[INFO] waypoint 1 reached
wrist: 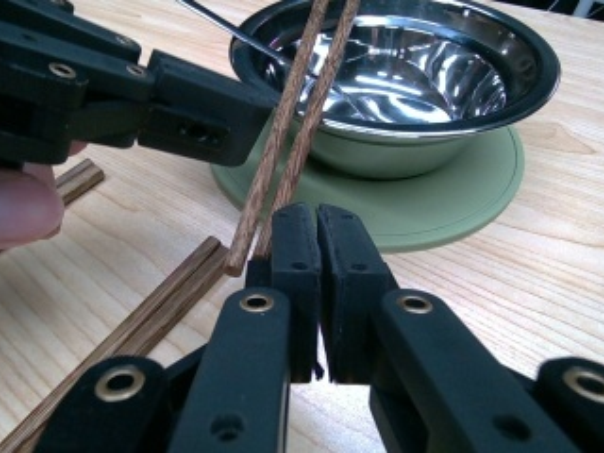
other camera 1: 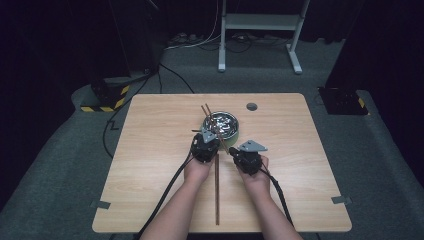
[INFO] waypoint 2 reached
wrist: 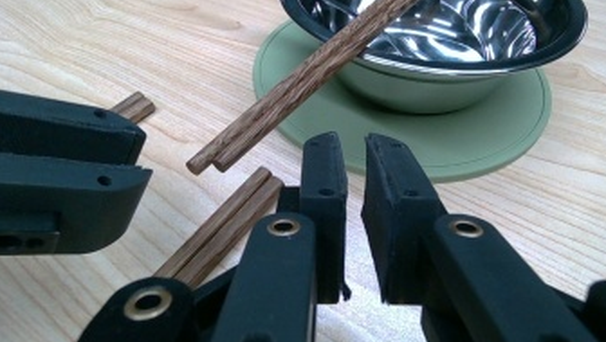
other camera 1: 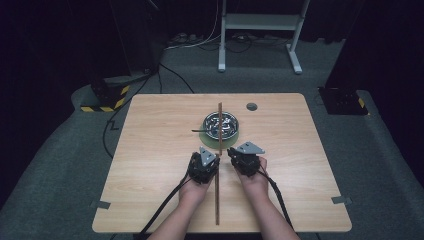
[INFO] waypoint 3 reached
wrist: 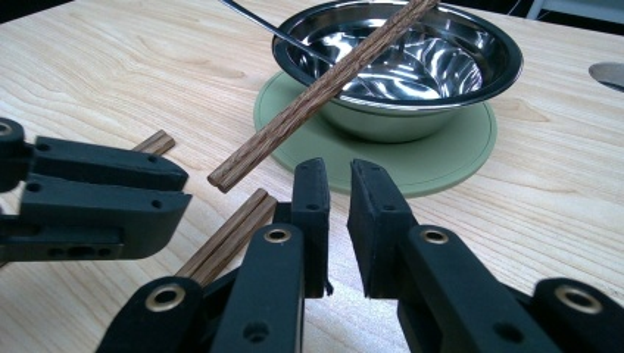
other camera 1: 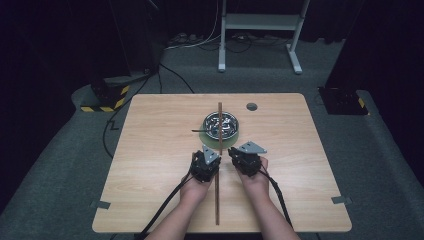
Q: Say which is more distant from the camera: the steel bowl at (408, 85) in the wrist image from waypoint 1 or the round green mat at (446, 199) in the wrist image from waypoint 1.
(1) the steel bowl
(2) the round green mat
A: (1) the steel bowl
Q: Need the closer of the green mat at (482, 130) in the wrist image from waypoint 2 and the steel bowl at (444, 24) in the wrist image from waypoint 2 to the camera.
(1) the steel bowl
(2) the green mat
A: (2) the green mat
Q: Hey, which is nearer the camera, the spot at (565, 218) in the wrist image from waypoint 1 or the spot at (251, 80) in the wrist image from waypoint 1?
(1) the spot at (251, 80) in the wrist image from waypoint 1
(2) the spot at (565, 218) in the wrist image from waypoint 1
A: (1) the spot at (251, 80) in the wrist image from waypoint 1
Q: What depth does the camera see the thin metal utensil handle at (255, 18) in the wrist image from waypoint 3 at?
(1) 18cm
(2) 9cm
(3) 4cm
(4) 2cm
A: (1) 18cm
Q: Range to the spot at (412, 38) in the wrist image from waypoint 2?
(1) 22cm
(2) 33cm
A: (1) 22cm
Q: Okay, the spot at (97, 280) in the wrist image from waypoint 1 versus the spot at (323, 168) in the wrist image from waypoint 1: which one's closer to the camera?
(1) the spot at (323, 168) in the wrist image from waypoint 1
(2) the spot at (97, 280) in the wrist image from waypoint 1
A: (2) the spot at (97, 280) in the wrist image from waypoint 1
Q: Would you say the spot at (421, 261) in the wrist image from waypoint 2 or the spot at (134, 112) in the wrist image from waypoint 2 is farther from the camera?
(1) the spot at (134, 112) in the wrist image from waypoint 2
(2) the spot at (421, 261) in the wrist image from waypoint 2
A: (1) the spot at (134, 112) in the wrist image from waypoint 2
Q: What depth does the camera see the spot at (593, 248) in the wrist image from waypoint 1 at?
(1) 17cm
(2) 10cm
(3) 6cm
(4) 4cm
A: (1) 17cm
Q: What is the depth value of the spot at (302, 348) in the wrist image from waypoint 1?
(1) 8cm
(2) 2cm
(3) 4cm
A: (1) 8cm
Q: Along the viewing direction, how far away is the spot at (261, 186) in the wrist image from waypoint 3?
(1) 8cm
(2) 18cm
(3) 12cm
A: (2) 18cm
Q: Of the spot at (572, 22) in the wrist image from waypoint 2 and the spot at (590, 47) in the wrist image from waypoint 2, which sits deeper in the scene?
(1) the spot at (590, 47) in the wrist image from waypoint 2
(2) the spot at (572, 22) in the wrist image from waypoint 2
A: (1) the spot at (590, 47) in the wrist image from waypoint 2
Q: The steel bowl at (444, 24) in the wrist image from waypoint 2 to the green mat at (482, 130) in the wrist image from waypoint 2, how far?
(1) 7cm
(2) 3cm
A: (1) 7cm
